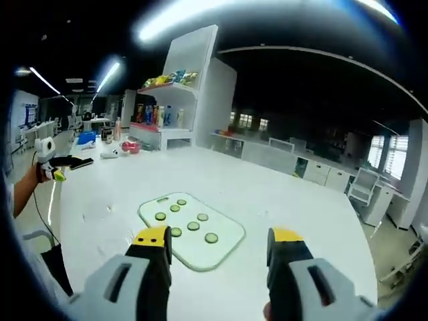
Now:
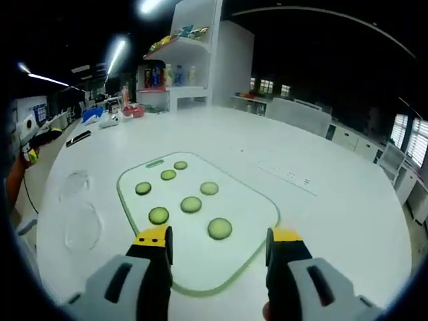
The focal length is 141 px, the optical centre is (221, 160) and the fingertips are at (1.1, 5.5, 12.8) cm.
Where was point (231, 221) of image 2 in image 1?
[217, 234]
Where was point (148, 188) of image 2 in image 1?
[164, 216]
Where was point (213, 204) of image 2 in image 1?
[206, 226]
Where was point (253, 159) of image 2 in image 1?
[230, 198]
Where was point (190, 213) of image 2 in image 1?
[194, 230]
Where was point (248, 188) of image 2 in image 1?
[226, 217]
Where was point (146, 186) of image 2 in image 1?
[162, 215]
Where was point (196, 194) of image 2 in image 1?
[195, 220]
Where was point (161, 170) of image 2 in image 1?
[169, 205]
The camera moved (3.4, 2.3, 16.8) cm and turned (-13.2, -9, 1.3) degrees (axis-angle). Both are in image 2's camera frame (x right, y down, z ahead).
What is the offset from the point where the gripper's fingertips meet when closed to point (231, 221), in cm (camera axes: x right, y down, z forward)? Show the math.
Same point in image 1: (217, 234)
Lens distortion: too large to triangulate
Estimated depth ≈ 18.7 cm
Right of the camera ≈ 1.5 cm
Down from the camera ≈ 8.7 cm
From the fingertips = (right, down, depth) − fingertips = (1.5, 8.7, 18.7) − (1.1, 5.5, 12.8) = (0.4, 3.2, 5.9) cm
Is that point where the fingertips would close? no
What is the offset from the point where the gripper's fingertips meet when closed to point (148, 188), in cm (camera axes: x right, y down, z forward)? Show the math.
Same point in image 1: (164, 216)
Lens distortion: large, but it mostly cancels out here
Without the rotation = (164, 216) rotated by (13.2, 9, -1.3) degrees = (192, 180)
Shift in x = 192 − 148 = 44 px
Pixels from centre = 192 − 221 = -29 px
Depth = (focal length × move right − pixels from centre × move ahead) / shift = (141 × 3.4 − (-29) × 16.8) / 44 = (479.4 − (-487.2)) / 44 = 966.6 / 44 = 22.0 cm
Right of the camera ≈ -12.6 cm
Down from the camera ≈ 4.9 cm
From the fingertips = (right, down, depth) − fingertips = (-12.6, 4.9, 22.0) − (1.1, 5.5, 12.8) = (-13.7, -0.6, 9.2) cm
Is that point where the fingertips would close? no
